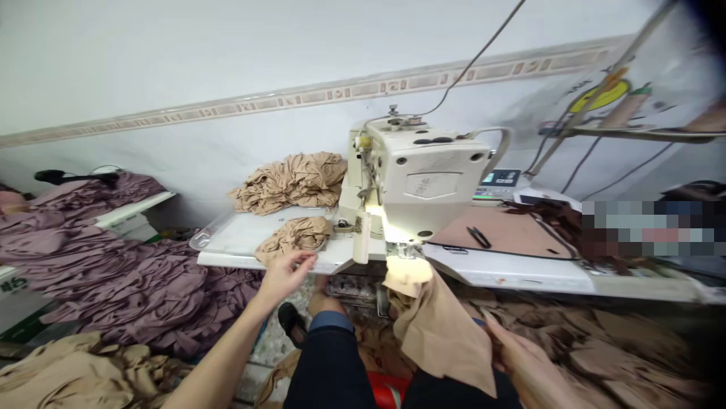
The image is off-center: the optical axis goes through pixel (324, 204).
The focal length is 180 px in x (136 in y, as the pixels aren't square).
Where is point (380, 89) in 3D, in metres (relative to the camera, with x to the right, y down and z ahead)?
(0.203, -0.554, 0.647)

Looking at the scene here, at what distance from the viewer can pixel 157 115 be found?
813 millimetres

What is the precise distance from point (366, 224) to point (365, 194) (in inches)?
2.22

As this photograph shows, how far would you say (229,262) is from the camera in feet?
1.807

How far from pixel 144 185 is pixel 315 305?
1.290m

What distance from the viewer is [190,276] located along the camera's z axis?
0.912 m

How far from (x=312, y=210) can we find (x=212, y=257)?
0.387 meters

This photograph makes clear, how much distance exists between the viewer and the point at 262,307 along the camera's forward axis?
296 millimetres

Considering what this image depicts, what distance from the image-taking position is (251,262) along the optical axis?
0.529 m

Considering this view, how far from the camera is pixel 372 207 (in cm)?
25.0

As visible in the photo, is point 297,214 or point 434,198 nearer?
point 434,198

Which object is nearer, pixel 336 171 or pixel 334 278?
pixel 336 171

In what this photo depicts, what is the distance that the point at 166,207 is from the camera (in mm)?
1372

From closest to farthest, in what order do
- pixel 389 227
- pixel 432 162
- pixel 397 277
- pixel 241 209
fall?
pixel 432 162, pixel 389 227, pixel 397 277, pixel 241 209

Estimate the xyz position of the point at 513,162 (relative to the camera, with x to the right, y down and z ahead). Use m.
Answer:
(0.746, -0.222, 0.705)

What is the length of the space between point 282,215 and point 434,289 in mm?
558

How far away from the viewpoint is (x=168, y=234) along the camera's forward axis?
4.787ft

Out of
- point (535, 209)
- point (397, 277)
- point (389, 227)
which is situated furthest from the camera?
point (535, 209)

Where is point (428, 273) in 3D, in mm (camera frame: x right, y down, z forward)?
(165, 145, 284)

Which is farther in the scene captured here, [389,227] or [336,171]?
[336,171]

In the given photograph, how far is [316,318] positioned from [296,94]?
3.431 feet

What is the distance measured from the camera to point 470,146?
0.152m

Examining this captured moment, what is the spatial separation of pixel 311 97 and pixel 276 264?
2.603 ft
